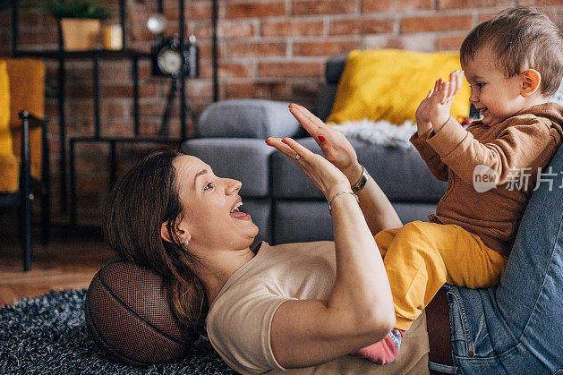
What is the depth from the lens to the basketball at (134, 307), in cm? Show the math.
Edges: (108, 263), (174, 361)
True size across the view ≈ 23.2 cm
Size in the image = √((174 - 108)² + (361 - 263)²) = 118 px
Focal length ≈ 570 px
Distance = focal length × true size / size in the image = 570 × 23.2 / 118 = 112.1 cm
